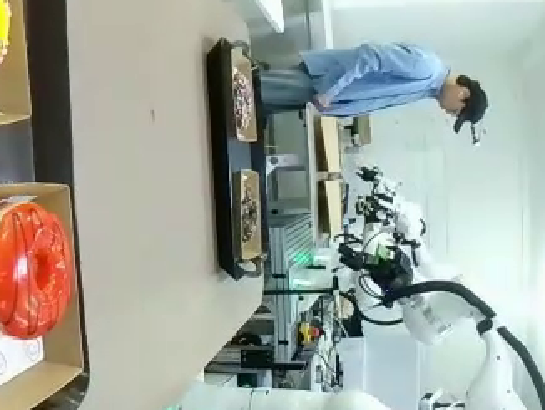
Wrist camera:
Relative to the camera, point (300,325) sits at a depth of two hundred ninety-three centimetres.
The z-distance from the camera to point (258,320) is two hundred eighty-two centimetres.
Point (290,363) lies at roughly two hundred eighty-four centimetres from the camera.
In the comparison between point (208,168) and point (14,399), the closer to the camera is point (14,399).
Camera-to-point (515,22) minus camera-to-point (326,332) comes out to one hundred eighteen centimetres.
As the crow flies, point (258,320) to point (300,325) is twenty-three centimetres.
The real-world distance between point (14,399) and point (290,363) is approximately two hundred fifty-seven centimetres.
